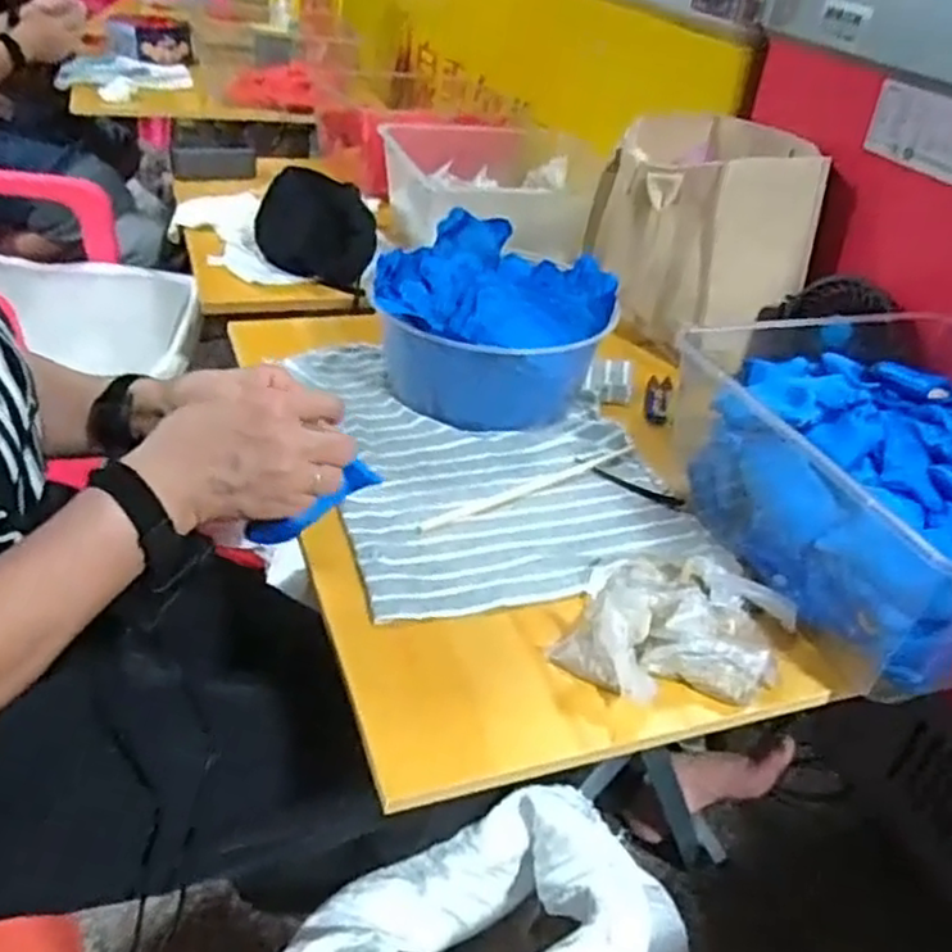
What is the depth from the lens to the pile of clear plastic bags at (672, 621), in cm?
58.0
